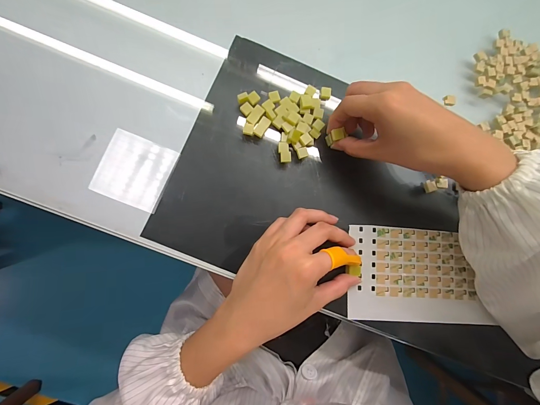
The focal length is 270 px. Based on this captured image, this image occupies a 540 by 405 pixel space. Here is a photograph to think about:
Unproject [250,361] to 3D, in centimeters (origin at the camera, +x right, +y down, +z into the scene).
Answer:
(-2.6, 21.1, 36.2)

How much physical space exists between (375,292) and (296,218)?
118mm

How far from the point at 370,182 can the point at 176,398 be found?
0.977 feet

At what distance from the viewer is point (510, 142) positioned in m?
0.310

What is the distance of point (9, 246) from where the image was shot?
99.1 centimetres

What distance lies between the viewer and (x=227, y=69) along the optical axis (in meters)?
0.956

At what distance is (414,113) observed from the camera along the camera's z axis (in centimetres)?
21.3

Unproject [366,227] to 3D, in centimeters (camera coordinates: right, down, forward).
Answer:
(10.1, 2.6, 28.6)

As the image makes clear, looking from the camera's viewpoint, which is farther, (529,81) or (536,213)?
(529,81)

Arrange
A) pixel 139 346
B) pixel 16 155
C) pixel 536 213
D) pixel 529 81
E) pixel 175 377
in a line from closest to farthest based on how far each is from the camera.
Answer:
pixel 536 213, pixel 175 377, pixel 139 346, pixel 529 81, pixel 16 155

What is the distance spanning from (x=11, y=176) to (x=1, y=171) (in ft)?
0.155

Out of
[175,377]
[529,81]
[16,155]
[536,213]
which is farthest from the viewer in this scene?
[16,155]

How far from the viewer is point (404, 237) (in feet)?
0.950

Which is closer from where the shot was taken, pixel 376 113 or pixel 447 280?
pixel 376 113

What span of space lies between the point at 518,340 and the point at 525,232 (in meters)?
0.162

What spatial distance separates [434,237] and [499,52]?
23.9 cm

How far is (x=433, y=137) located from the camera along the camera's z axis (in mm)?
213

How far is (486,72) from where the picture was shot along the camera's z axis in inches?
12.57

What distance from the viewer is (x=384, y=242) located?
0.939 feet

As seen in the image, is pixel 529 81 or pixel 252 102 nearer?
pixel 252 102

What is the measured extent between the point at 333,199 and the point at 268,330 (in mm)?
163

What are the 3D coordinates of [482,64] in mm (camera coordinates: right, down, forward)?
(248, -161, 319)

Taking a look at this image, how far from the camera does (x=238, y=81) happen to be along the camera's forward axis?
975mm
